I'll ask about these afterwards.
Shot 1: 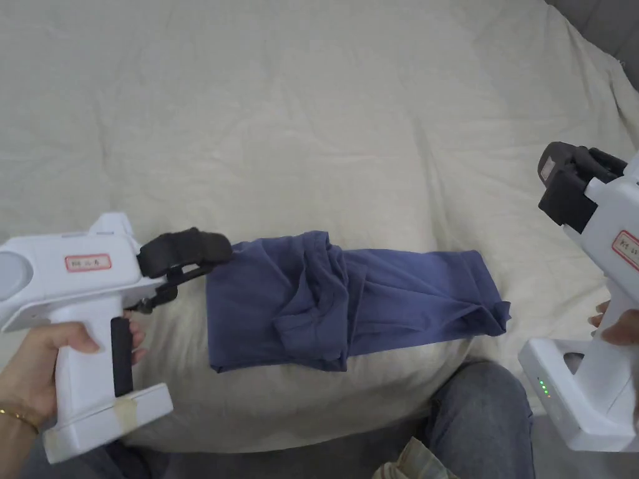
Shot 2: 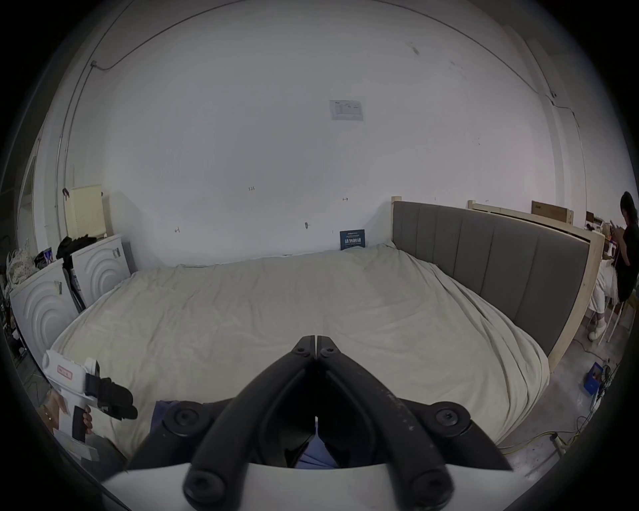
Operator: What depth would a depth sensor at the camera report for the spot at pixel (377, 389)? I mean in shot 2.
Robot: 2.2 inches.
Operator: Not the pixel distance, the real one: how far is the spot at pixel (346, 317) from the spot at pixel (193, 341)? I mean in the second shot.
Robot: 18.8 inches.
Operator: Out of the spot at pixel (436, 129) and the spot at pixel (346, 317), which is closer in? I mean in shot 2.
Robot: The spot at pixel (346, 317).
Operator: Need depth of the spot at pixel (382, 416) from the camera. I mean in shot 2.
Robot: 1.7 inches.
